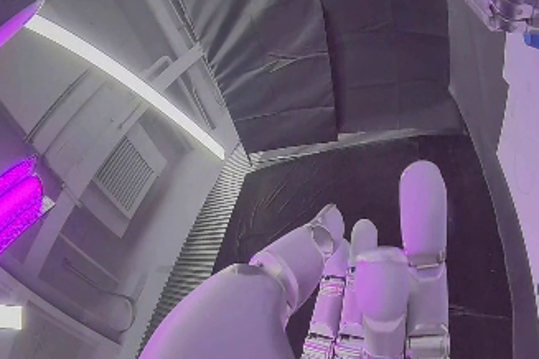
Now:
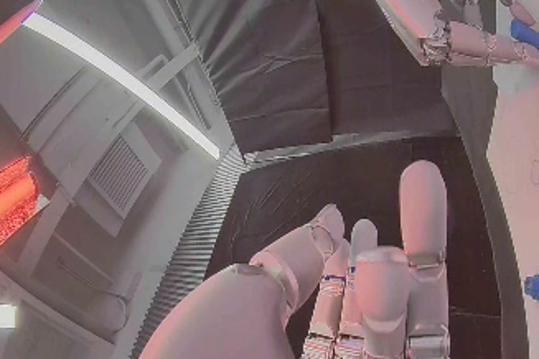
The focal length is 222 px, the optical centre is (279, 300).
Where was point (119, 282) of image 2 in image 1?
[125, 282]
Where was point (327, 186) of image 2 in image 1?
[333, 186]
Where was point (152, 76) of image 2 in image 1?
[156, 77]
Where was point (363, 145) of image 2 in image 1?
[369, 144]
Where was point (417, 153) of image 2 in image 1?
[424, 152]
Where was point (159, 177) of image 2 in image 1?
[164, 177]
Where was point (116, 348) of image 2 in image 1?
[122, 348]
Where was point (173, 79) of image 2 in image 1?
[178, 80]
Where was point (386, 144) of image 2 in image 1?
[392, 142]
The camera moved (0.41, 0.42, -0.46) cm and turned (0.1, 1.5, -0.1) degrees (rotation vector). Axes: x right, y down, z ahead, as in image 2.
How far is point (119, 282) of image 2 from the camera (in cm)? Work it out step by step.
In image 1: (125, 282)
Lens distortion: too large to triangulate
Estimated depth: about 145.7 cm
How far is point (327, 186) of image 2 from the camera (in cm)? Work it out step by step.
In image 1: (333, 186)
Lens distortion: too large to triangulate
Estimated depth: about 109.1 cm
